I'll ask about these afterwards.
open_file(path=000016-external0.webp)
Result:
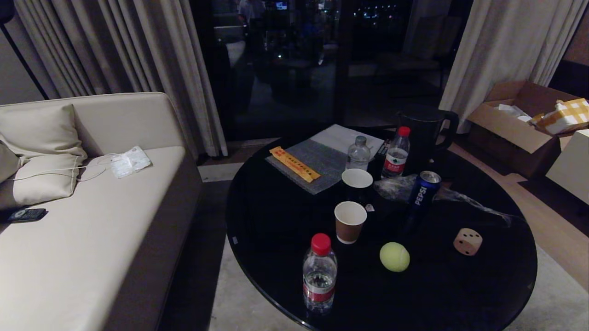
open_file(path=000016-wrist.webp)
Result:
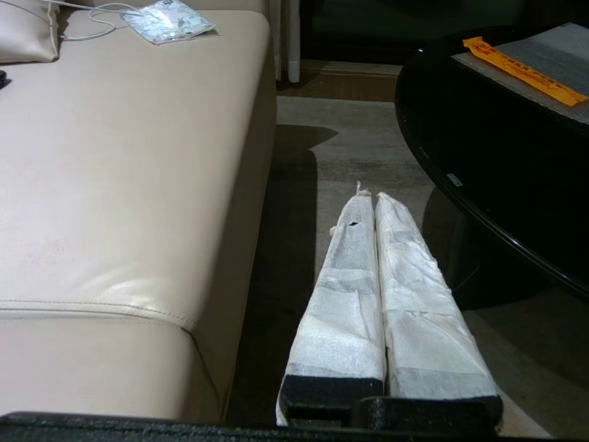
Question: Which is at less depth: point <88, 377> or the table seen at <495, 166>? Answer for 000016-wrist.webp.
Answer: Point <88, 377> is closer to the camera.

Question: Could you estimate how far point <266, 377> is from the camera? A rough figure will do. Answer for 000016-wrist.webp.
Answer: It's roughly 768mm from the lens.

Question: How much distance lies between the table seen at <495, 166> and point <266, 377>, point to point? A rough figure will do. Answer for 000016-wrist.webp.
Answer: Looks like 554mm.

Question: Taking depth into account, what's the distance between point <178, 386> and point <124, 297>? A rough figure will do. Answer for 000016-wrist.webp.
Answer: About 103mm, straight-line.

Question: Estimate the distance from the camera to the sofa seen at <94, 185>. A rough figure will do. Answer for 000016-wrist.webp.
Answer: It's 500mm away.

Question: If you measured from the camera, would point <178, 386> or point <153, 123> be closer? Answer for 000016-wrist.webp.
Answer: Point <178, 386> is the nearer one.

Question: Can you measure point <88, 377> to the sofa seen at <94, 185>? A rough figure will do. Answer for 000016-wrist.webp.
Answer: About 246mm apart.

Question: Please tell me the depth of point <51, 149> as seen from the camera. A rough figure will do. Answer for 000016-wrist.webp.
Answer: I'd estimate 546mm.

